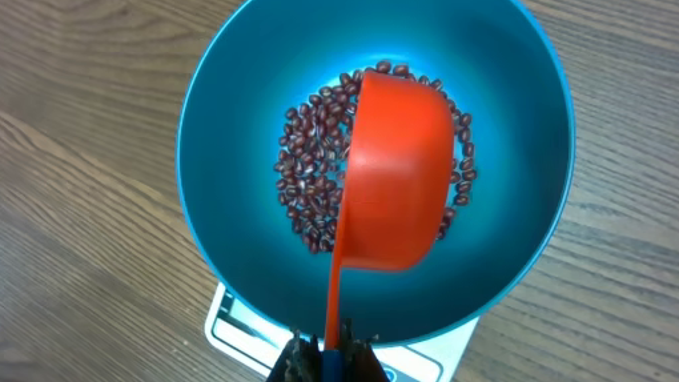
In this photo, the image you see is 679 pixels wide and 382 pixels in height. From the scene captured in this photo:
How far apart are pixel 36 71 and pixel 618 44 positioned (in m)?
0.423

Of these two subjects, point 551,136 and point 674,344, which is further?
point 674,344

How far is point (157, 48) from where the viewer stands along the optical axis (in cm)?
32.8

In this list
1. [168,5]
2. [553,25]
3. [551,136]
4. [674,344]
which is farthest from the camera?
[168,5]

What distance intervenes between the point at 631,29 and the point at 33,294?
0.454m

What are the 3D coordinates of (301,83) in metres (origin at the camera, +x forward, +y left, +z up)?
(0.244, 0.021, 0.060)

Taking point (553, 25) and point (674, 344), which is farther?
point (553, 25)

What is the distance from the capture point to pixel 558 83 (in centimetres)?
15.9

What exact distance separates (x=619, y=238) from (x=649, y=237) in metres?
0.015

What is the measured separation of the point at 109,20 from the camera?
0.342 metres

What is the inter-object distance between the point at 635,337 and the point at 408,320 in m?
0.147

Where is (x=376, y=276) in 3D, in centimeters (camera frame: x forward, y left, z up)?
(22.9, -2.0, -4.5)

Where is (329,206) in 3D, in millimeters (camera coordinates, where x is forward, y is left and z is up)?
(236, 5, -9)

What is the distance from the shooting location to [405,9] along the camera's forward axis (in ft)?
0.679

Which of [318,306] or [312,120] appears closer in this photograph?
[318,306]

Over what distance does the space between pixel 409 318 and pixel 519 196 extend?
7.5 centimetres

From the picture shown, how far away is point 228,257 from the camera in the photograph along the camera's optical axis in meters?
0.199

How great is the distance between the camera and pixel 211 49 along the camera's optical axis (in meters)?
0.197

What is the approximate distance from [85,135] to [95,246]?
88mm

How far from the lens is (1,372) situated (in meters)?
0.337

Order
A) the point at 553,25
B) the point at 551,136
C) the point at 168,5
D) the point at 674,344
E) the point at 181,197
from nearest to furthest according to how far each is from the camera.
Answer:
1. the point at 551,136
2. the point at 181,197
3. the point at 674,344
4. the point at 553,25
5. the point at 168,5

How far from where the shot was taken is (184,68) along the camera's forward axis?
32.1 cm

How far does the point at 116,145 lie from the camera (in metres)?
0.329
